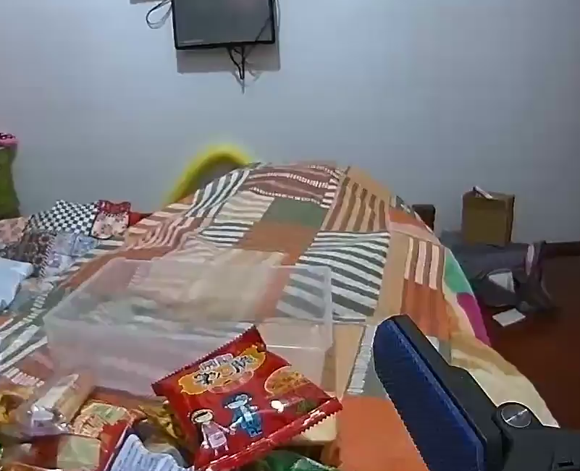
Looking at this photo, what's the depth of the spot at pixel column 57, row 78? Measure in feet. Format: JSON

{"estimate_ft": 5.5}

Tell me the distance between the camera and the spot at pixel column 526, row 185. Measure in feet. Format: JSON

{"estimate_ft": 6.1}

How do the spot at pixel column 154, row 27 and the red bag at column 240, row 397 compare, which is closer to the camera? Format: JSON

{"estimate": "red bag at column 240, row 397"}

